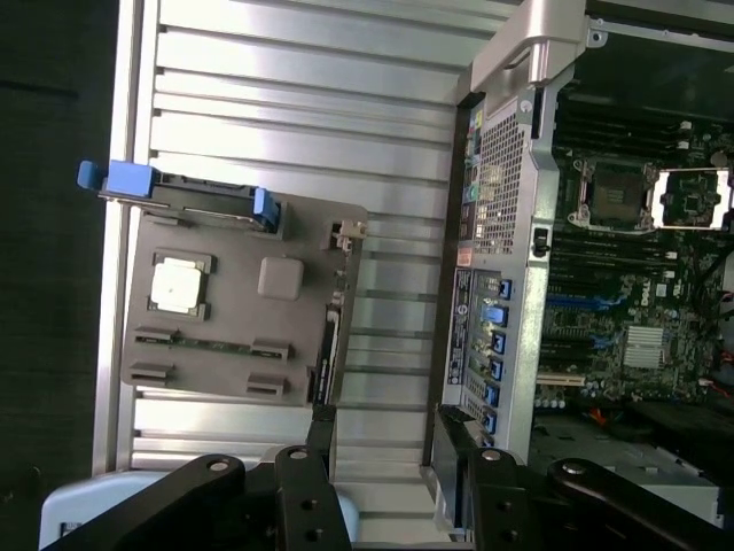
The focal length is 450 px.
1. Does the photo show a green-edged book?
No.
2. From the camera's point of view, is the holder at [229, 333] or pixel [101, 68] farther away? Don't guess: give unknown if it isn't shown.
Pixel [101, 68].
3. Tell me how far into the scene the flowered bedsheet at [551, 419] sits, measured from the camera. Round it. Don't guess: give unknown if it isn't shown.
unknown
